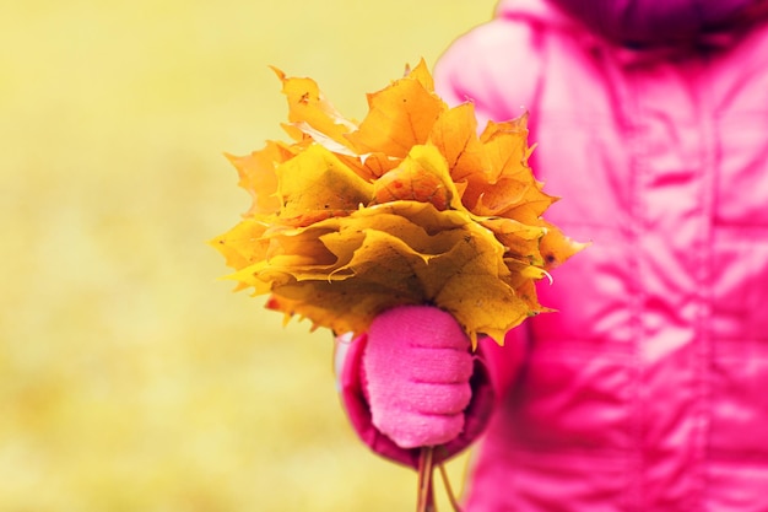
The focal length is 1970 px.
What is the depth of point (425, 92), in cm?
100.0
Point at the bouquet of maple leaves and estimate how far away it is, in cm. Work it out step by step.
Location: (395, 215)
Edge pixels: (241, 186), (579, 244)
Apparent size = √((579 − 241)² + (244 − 186)²) = 343 px
Physical size ≈ 17.7 cm
Distance from the camera = focal length × physical size / apparent size = 1970 × 17.7 / 343 = 101.7 cm
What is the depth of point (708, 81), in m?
1.220
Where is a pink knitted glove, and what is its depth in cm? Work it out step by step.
Location: (417, 375)
Edge pixels: (412, 306), (423, 445)
Apparent size = √((423 − 412)² + (445 − 306)²) = 139 px
Physical size ≈ 7.7 cm
Distance from the camera = focal length × physical size / apparent size = 1970 × 7.7 / 139 = 109.1 cm
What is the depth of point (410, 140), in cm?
101.3
